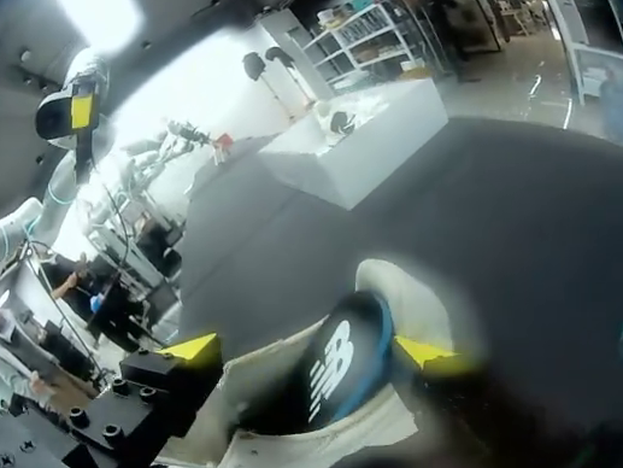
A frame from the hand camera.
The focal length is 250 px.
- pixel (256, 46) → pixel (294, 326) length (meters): 5.131
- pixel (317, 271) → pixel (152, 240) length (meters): 3.288
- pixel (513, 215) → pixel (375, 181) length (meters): 0.223
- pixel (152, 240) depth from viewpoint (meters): 2.869
